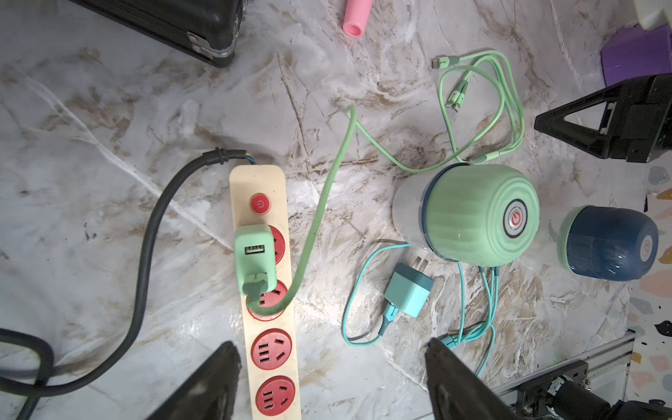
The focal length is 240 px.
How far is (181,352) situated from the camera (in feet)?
0.714

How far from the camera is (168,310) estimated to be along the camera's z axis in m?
0.211

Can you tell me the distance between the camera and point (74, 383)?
0.181m

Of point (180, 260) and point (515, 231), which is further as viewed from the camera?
point (180, 260)

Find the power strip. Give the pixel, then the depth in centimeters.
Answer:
[271,364], 21.7 centimeters

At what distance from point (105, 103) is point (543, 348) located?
2.227ft

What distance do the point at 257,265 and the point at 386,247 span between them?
0.534 feet

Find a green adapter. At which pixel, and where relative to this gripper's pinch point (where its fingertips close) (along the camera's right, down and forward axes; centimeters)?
[255,262], offset (-5.2, -2.3, 6.4)

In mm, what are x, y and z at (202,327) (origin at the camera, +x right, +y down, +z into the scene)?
(-122, 96, 222)

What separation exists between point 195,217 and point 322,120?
14.9 cm

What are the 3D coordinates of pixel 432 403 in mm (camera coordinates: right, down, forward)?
(37, 64, 86)

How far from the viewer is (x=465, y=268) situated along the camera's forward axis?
0.336m

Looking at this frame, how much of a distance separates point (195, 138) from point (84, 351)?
7.36 inches

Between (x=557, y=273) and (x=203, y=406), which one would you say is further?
(x=557, y=273)

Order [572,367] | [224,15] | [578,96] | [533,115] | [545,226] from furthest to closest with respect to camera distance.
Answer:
[572,367]
[578,96]
[533,115]
[545,226]
[224,15]

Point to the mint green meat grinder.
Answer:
(473, 214)

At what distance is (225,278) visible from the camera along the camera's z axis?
225 millimetres

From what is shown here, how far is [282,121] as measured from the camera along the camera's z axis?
0.229m

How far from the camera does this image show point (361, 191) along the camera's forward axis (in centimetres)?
26.6

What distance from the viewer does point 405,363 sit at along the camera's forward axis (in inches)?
12.33

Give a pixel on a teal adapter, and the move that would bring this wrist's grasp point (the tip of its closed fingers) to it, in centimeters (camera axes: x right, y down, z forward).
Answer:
(409, 290), offset (8.4, 2.3, 16.1)
